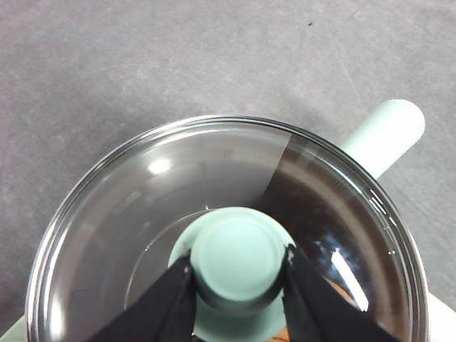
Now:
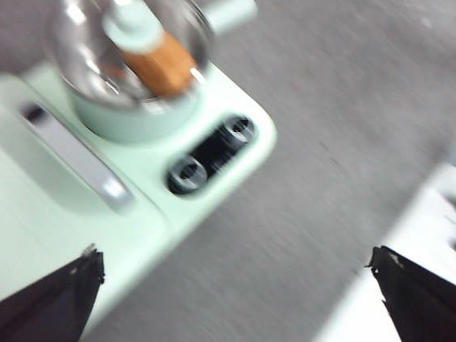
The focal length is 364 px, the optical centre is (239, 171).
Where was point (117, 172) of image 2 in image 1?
out of view
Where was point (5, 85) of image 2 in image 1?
out of view
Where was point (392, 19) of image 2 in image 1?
out of view
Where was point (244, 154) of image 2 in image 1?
out of view
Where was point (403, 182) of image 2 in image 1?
out of view
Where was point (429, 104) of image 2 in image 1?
out of view
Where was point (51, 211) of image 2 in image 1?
out of view
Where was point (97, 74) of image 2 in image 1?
out of view
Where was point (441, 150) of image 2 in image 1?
out of view
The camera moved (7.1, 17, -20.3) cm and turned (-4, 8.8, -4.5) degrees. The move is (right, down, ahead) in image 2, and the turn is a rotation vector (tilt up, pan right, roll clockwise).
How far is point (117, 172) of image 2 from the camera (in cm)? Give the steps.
Match in image 1: out of view, so can't triangulate
Depth: about 39.9 cm
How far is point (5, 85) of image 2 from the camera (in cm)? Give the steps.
Match in image 1: out of view, so can't triangulate
Depth: about 37.8 cm
